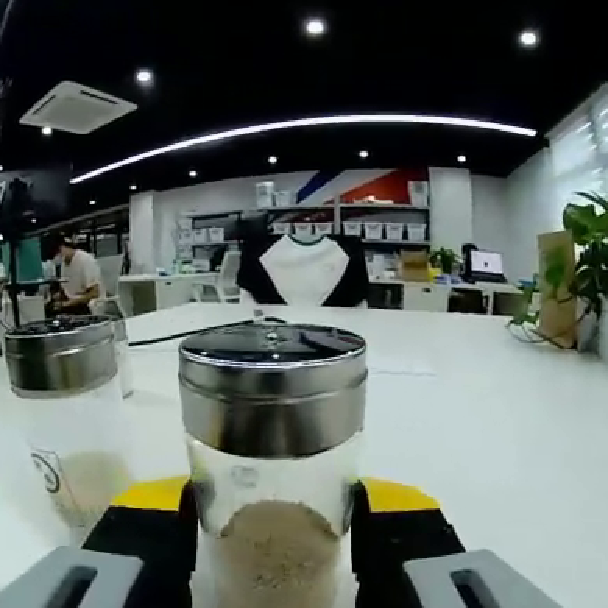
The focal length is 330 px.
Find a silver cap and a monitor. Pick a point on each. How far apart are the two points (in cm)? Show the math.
Silver cap: pixel (272, 388), depth ≈ 7.0 cm
Monitor: pixel (487, 262), depth ≈ 260.0 cm
Gap across the image ≈ 211.8 cm
Depth gap = 260.0 - 7.0 = 253.0 cm
Total distance = sqrt(gap across the image^2 + depth gap^2) = sqrt(211.8^2 + 253.0^2) = 330.0 cm
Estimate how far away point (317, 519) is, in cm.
8.2
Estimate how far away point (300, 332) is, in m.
0.095
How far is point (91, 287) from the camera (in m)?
2.122
